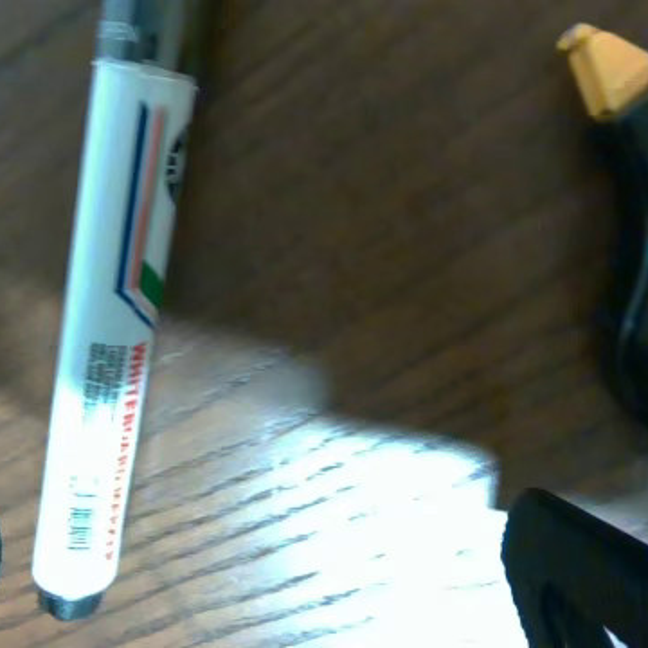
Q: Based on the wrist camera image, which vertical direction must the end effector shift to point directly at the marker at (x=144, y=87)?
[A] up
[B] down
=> A
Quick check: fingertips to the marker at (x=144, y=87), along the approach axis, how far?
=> 0.7 in
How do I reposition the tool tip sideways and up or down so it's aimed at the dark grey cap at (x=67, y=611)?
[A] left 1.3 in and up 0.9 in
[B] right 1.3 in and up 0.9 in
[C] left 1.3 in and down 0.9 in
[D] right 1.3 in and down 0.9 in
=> C
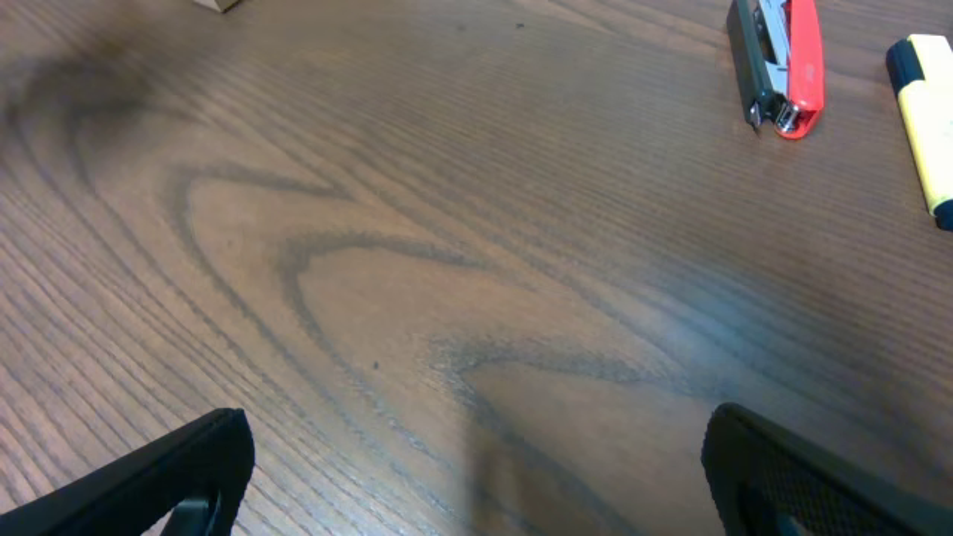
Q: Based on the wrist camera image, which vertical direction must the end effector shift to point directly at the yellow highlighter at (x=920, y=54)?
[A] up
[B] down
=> A
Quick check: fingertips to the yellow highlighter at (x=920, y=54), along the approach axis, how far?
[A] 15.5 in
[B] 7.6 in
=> B
